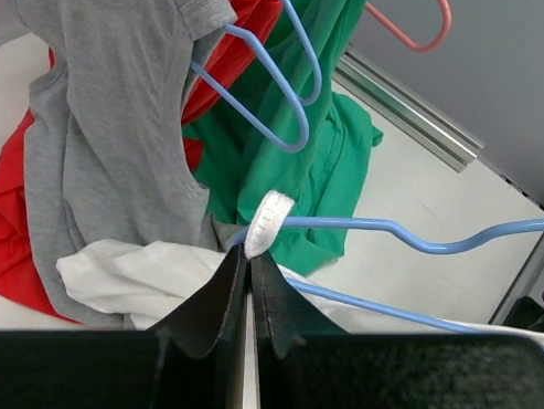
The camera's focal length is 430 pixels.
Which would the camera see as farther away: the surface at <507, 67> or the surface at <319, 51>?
the surface at <507, 67>

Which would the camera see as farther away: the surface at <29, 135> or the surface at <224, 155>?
the surface at <224, 155>

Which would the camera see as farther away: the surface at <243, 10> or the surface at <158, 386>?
the surface at <243, 10>

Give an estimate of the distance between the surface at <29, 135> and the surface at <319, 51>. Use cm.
28.8 cm

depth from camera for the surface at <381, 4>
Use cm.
65.2 cm

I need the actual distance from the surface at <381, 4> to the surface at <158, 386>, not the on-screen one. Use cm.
71.2 cm

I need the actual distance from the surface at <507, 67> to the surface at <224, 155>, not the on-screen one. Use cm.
40.2 cm

